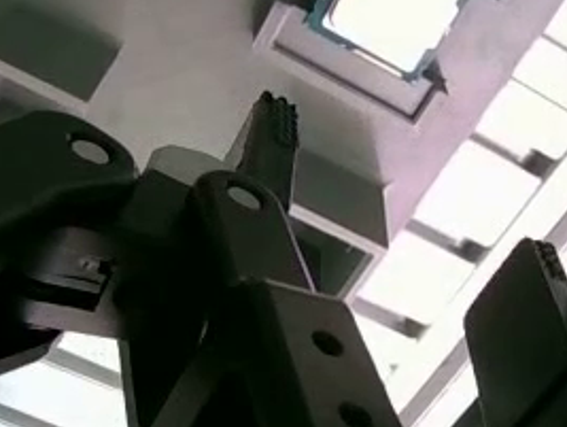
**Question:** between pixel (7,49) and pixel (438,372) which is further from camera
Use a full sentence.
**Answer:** Of pixel (7,49) and pixel (438,372), the more remote from the camera is pixel (438,372).

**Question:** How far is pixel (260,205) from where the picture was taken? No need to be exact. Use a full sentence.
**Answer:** The camera depth at pixel (260,205) is 12 cm.

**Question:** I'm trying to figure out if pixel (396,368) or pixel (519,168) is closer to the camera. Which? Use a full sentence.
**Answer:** Out of pixel (396,368) and pixel (519,168), closest to the camera is pixel (519,168).

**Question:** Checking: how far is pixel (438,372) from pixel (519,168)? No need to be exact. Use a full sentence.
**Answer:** Going straight from pixel (438,372) to pixel (519,168) covers 9 cm.

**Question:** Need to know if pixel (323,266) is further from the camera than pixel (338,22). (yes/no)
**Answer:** Yes.

